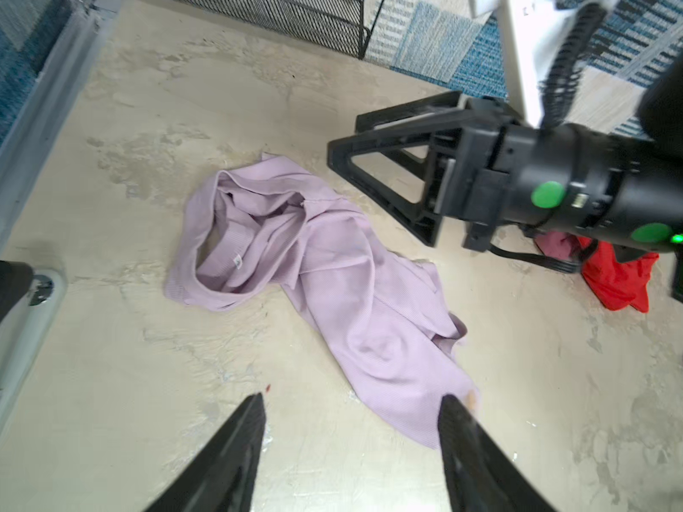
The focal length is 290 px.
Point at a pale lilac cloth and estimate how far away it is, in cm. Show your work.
Location: (299, 239)
Opposite edges: (187, 204), (451, 357)
Span in the image = sqrt((451 - 187)^2 + (357 - 204)^2) = 305 px
Actual span: about 38.1 cm
Depth = focal length * actual span / span in the image = 290 * 38.1 / 305 = 36.2 cm
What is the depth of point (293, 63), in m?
0.48
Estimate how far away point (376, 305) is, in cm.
35.0
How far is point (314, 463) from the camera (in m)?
0.30
